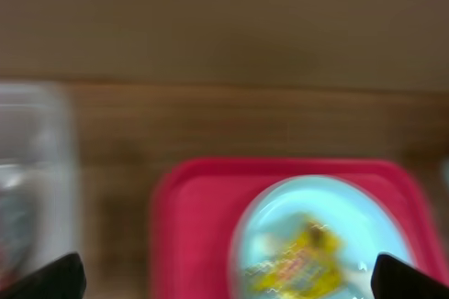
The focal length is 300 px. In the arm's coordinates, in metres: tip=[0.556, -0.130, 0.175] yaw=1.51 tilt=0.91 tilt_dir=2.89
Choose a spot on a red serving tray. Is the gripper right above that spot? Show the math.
Red serving tray: pixel (208, 189)
Spot straight below the gripper: (178, 287)
Gap right in the picture ≈ 0.022 m
Gap up in the picture ≈ 0.092 m
Picture right, in the arm's axes = (cos(yaw), sin(yaw)) = (cos(1.51), sin(1.51)) = (0.061, 0.998)
Picture up, in the arm's axes = (-sin(yaw), cos(yaw)) = (-0.998, 0.061)
Move = gap right * picture right + gap up * picture up = 0.022 * (0.061, 0.998) + 0.092 * (-0.998, 0.061) = (-0.090, 0.028) m
Target = tip + move = (0.556, -0.130) + (-0.090, 0.028) = (0.466, -0.102) m
Length of the move = sqrt((-0.090)^2 + 0.028^2) = 0.094 m
Lined up (within 0.02 m)? 0.094 >= 0.02, so no
